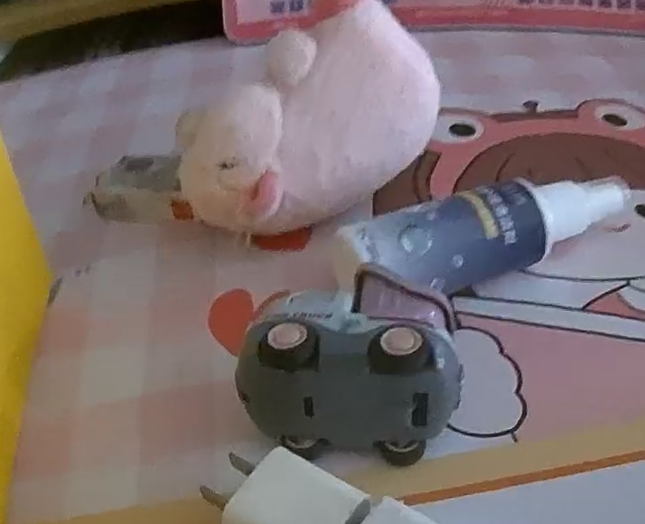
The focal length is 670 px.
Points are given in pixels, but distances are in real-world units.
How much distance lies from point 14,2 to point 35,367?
0.416 m

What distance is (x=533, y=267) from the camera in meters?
0.252

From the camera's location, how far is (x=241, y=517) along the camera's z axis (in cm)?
15.7

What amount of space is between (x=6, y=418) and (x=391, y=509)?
13.8 cm

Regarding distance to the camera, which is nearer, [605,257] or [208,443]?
[208,443]

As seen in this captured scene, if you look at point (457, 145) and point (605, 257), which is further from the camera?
point (457, 145)

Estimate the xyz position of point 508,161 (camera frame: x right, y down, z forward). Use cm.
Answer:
(8.6, -5.0, 31.1)

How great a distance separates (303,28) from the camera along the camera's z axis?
0.253 m

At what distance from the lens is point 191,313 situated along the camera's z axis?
0.820 feet

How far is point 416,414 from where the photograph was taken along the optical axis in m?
0.178

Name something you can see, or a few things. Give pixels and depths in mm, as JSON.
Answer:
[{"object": "pink plush pig", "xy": [315, 125], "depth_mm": 245}, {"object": "grey toy car", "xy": [351, 379], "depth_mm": 174}, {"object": "dark blue spray bottle", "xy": [474, 230], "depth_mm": 226}]

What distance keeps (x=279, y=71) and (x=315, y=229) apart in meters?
0.069

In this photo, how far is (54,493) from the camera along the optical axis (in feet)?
0.642

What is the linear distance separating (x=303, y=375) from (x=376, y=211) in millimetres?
126

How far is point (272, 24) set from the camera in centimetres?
44.5

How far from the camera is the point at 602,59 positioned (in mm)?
409

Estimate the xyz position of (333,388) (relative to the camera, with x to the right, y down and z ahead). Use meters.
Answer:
(0.003, 0.033, 0.176)

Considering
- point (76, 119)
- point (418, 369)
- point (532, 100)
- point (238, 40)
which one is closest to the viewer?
point (418, 369)
